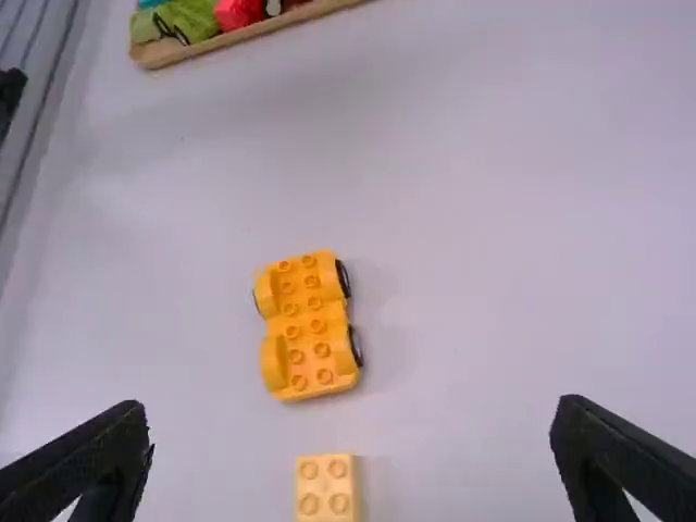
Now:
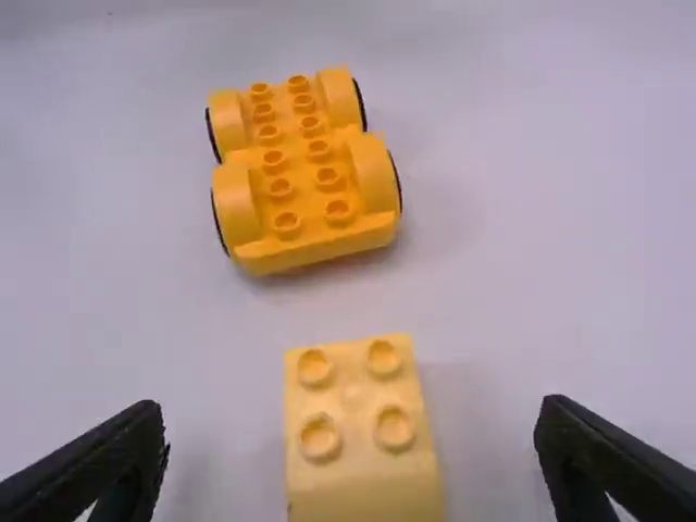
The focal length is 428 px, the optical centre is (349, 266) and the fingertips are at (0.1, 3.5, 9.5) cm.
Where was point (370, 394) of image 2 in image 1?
[331, 484]
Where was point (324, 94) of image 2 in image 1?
[320, 277]
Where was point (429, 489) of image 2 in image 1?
out of view
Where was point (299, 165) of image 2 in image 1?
[306, 337]
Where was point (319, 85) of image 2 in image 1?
[317, 268]
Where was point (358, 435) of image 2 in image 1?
[324, 503]
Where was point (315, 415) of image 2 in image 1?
[307, 494]
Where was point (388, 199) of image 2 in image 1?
[351, 368]
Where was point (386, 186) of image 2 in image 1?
[349, 362]
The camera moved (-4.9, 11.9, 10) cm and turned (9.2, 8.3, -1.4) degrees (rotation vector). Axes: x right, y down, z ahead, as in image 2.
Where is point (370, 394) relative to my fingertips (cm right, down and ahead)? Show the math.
Same point in image 1: (331, 484)
Lens distortion: small
With the camera's turn undone = (331, 484) rotated by (-9.2, -8.3, 1.4) degrees = (256, 583)
Parallax in y = 583 − 394 = 189 px
Pixels from centre = 583 − 266 = 317 px
Depth = (focal length × move down − pixels from centre × move ahead) ÷ parallax = (428 × 11.9 − 317 × 10) ÷ 189 = (5093.2 − 3170) ÷ 189 = 1923.2 ÷ 189 = 10.2 cm
Right of the camera = (x − centre x) × depth ÷ focal length = (370 − 349) × 10.2 ÷ 428 = 0.5 cm
Down from the camera = (y − centre y) × depth ÷ focal length = (394 − 266) × 10.2 ÷ 428 = 3.1 cm
From the fingertips = (right, down, depth) − fingertips = (0.5, 3.1, 10.2) − (0.1, 3.5, 9.5) = (0.4, -0.4, 0.7) cm
Between the fingers? maybe
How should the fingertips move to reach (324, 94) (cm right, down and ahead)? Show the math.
Same point in image 1: (320, 277)
Lens distortion: small
With the camera's turn undone = (320, 277) rotated by (-9.2, -8.3, 1.4) degrees = (254, 346)
Parallax in y = 346 − 94 = 252 px
Pixels from centre = 346 − 266 = 80 px
Depth = (focal length × move down − pixels from centre × move ahead) ÷ parallax = (428 × 11.9 − 80 × 10) ÷ 252 = (5093.2 − 800) ÷ 252 = 4293.2 ÷ 252 = 17.0 cm
Right of the camera = (x − centre x) × depth ÷ focal length = (324 − 349) × 17.0 ÷ 428 = -1.0 cm
Down from the camera = (y − centre y) × depth ÷ focal length = (94 − 266) × 17.0 ÷ 428 = -6.8 cm
From the fingertips = (right, down, depth) − fingertips = (-1.0, -6.8, 17.0) − (0.1, 3.5, 9.5) = (-1.1, -10.3, 7.5) cm
Between the fingers? no
